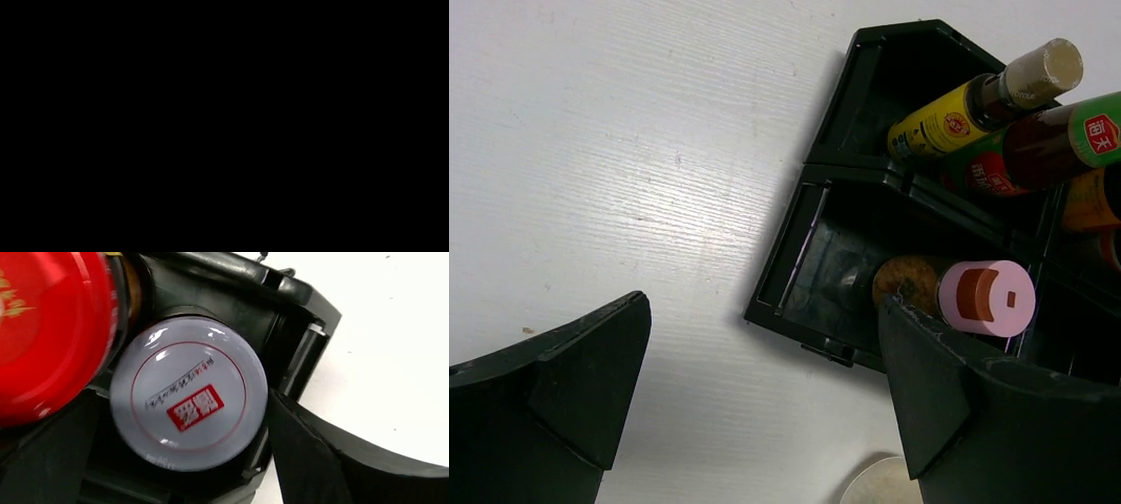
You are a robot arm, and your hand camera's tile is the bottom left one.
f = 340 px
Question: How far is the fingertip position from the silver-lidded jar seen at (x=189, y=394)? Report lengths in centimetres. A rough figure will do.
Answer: around 2 centimetres

